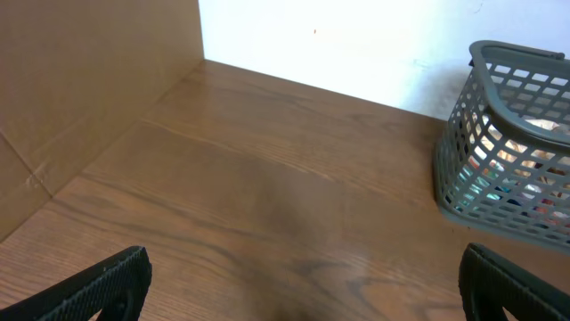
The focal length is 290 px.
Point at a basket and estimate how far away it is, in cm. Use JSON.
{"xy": [501, 155], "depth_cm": 46.6}
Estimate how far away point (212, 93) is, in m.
0.84
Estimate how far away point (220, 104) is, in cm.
80.6
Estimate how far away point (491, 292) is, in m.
0.08
